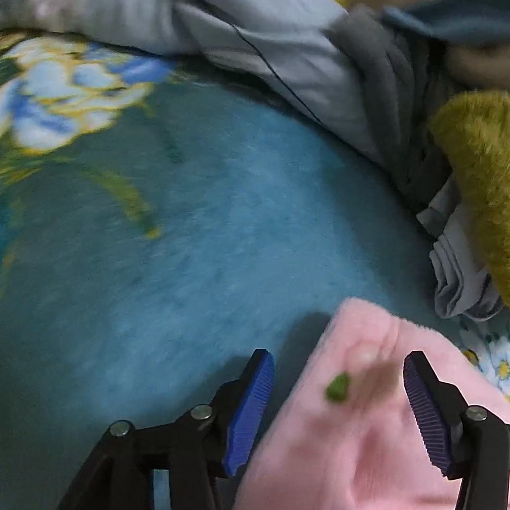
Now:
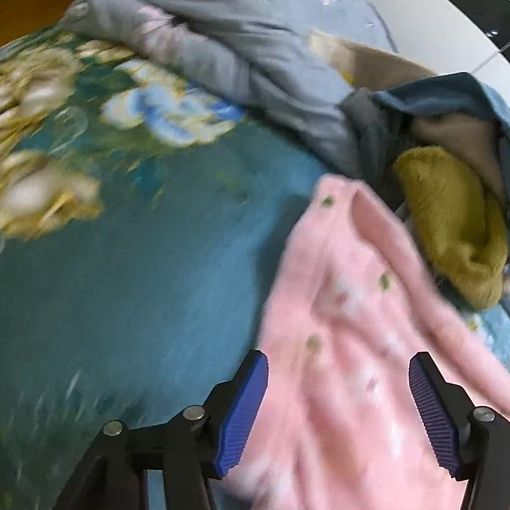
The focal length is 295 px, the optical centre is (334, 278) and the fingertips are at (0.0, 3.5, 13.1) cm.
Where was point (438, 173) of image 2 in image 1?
out of view
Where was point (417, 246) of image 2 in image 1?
[470, 263]
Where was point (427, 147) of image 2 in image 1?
[488, 94]
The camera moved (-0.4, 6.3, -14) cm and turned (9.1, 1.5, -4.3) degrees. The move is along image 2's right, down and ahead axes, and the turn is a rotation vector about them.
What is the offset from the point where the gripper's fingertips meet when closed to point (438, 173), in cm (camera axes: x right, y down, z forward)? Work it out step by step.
In image 1: out of view, so can't triangulate
Depth ~ 29.2 cm
Right of the camera ~ 11.2 cm
Down from the camera ~ -11.5 cm
From the fingertips = (right, down, depth) - fingertips = (11.2, -11.5, 29.2) - (0.0, 3.5, 13.1) = (11.2, -15.0, 16.1) cm
Is that point where the fingertips would close? no
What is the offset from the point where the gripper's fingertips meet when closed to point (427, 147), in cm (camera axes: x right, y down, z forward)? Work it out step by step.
In image 1: (488, 94)
Lens distortion: too large to triangulate
Depth ~ 29.4 cm
Right of the camera ~ 10.4 cm
Down from the camera ~ -14.6 cm
From the fingertips = (right, down, depth) - fingertips = (10.4, -14.6, 29.4) - (0.0, 3.5, 13.1) = (10.4, -18.1, 16.3) cm
Is that point where the fingertips would close? no
